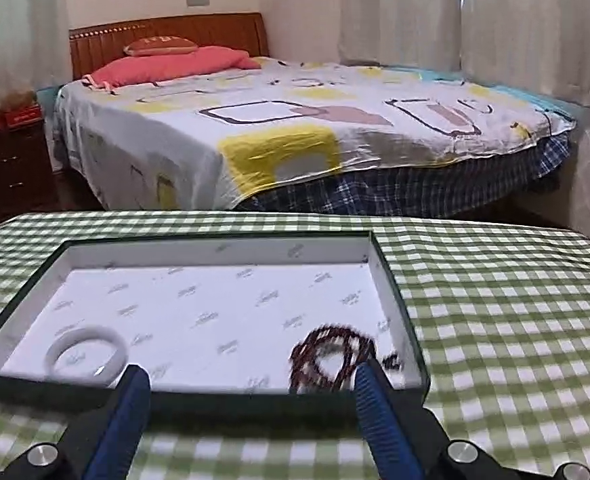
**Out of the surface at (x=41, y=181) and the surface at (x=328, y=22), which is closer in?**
The surface at (x=41, y=181).

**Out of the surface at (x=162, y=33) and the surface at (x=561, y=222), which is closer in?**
The surface at (x=561, y=222).

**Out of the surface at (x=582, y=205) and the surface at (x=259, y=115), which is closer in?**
The surface at (x=259, y=115).

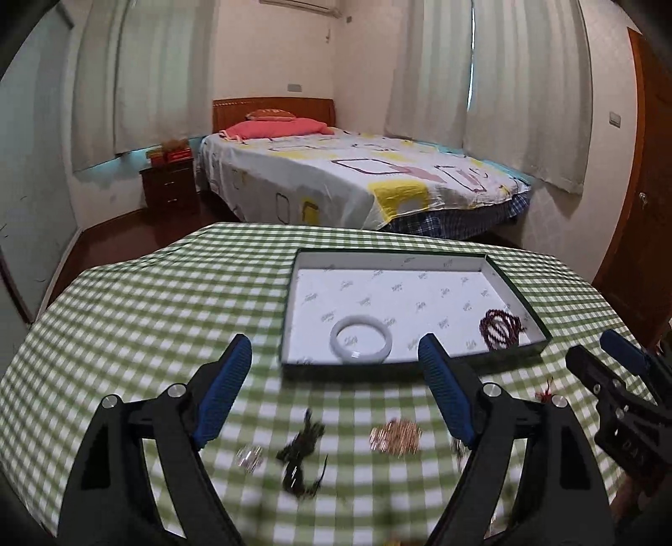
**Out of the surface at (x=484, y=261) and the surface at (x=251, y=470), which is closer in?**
The surface at (x=251, y=470).

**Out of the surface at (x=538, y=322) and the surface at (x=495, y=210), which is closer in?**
The surface at (x=538, y=322).

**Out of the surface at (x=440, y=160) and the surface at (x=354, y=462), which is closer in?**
The surface at (x=354, y=462).

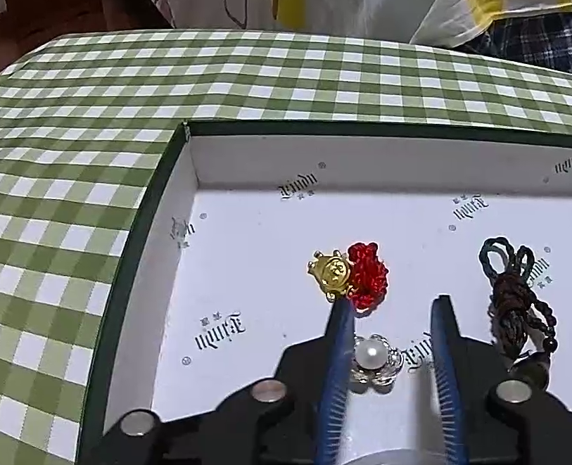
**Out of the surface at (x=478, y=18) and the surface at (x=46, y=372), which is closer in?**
The surface at (x=46, y=372).

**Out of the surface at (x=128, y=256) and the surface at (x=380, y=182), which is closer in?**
The surface at (x=128, y=256).

